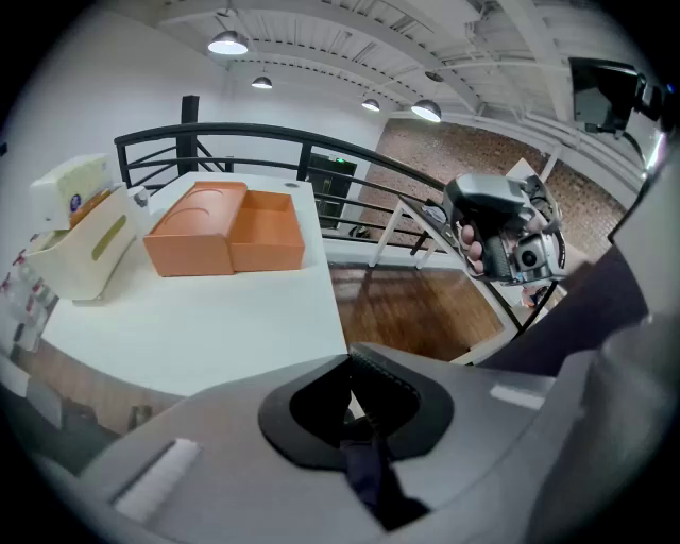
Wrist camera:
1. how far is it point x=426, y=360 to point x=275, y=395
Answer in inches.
My estimate is 2.9 in.
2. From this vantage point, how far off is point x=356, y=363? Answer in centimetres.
Its depth is about 9.4 cm.
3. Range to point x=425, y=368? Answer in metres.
I'd say 0.065 m.
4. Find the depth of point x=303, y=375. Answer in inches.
That's 2.8 in.
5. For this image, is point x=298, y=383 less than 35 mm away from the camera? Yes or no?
no
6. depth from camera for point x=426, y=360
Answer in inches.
Somewhere near 2.9 in.
